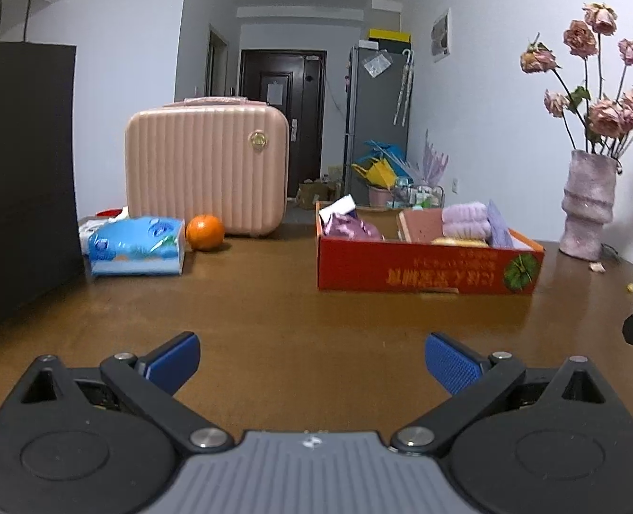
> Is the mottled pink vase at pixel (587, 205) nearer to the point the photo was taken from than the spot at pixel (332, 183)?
yes
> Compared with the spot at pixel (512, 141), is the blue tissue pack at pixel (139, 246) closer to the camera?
yes
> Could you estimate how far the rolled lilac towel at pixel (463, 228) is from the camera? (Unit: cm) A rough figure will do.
49cm
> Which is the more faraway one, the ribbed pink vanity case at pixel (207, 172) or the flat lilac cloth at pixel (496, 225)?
the ribbed pink vanity case
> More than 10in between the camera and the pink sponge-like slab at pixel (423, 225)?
yes
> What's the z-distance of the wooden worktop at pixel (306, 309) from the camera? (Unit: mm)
396mm
